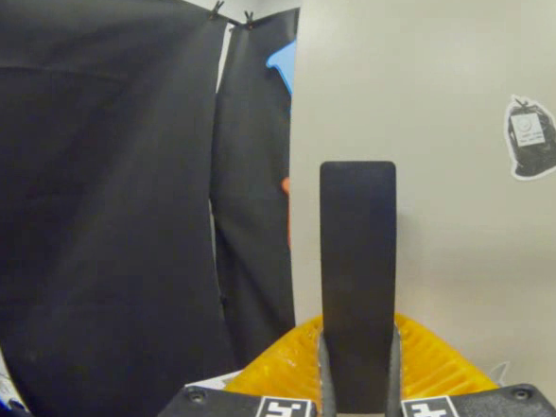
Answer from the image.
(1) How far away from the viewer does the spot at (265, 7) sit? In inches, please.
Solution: 50.6 in
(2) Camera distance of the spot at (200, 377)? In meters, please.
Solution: 0.846 m
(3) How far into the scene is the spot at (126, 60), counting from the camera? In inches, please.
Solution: 28.9 in
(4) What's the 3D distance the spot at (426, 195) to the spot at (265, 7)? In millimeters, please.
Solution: 1670 mm
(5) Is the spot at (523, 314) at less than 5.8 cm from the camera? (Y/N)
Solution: N
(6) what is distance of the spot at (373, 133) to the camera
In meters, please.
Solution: 0.142 m
